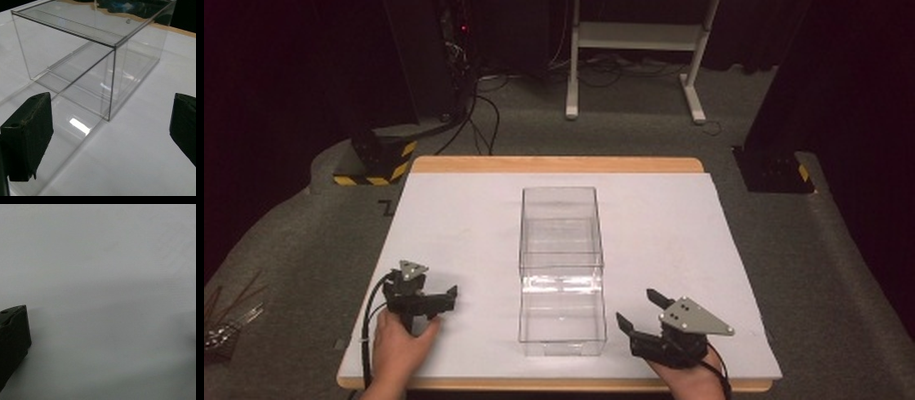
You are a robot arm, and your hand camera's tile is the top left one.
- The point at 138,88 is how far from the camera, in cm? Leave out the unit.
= 30.2
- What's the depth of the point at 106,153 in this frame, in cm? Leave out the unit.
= 21.6
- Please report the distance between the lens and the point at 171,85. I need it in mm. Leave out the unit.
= 309
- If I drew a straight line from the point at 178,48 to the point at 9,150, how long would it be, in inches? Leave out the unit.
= 16.2
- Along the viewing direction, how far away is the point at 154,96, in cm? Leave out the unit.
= 28.8
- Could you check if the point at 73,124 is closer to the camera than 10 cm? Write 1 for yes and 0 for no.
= 0
